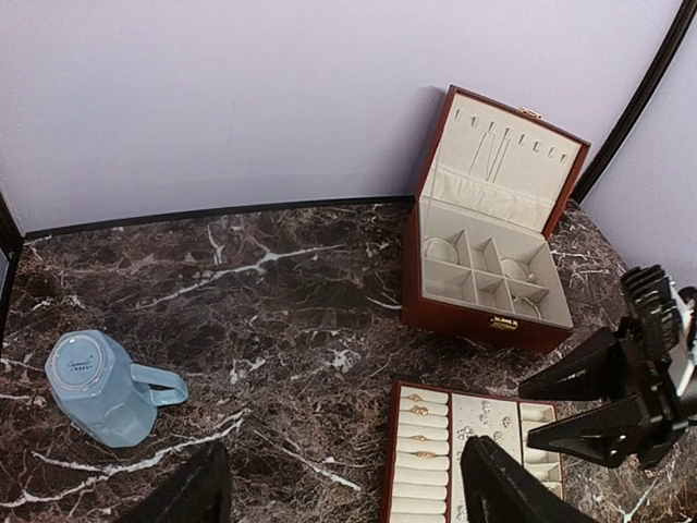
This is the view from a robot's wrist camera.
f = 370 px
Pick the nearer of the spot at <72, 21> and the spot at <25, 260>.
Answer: The spot at <72, 21> sits closer.
